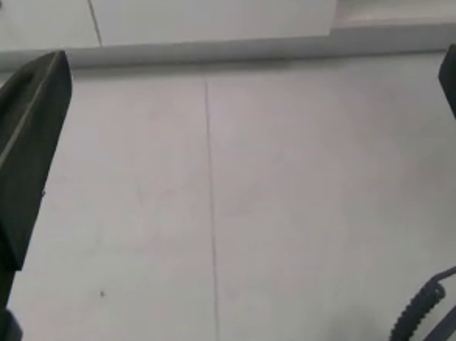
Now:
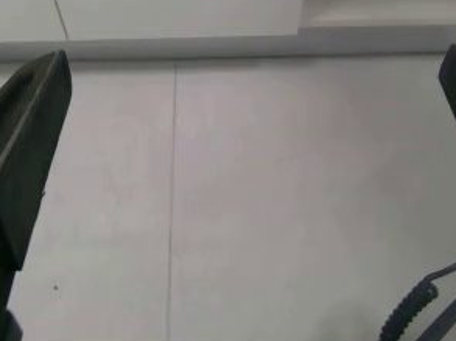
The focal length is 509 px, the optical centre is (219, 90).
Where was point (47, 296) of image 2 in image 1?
[92, 302]
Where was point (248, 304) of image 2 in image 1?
[294, 306]
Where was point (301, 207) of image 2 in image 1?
[340, 208]
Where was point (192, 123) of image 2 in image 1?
[225, 127]
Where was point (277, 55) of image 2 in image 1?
[306, 57]
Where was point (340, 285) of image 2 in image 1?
[384, 285]
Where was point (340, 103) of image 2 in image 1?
[371, 103]
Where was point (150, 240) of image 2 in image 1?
[191, 244]
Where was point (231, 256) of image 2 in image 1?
[273, 258]
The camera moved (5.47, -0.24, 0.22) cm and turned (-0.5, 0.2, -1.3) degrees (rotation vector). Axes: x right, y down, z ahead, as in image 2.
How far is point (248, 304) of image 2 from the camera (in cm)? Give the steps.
Match in image 1: (294, 306)
Lens distortion: small
Corrected for the turn = (294, 306) rotated by (0.5, -0.2, 1.3) degrees = (287, 302)
Parallax in x = 287 - 248 = 39 px
Pixels from centre = 287 - 219 = 68 px
Depth = (focal length * move right - pixels from centre * move ahead) / parallax = (509 * 5.47 - 68 * 0.22) / 39 = (2784.23 - 14.96) / 39 = 2769.27 / 39 = 71.0 cm
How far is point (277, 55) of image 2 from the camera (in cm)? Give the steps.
Match in image 1: (306, 57)
Lens distortion: small
Corrected for the turn = (306, 57) rotated by (0.5, -0.2, 1.3) degrees = (305, 55)
Parallax in x = 305 - 277 = 28 px
Pixels from centre = 305 - 219 = 86 px
Depth = (focal length * move right - pixels from centre * move ahead) / parallax = (509 * 5.47 - 86 * 0.22) / 28 = (2784.23 - 18.92) / 28 = 2765.31 / 28 = 98.8 cm
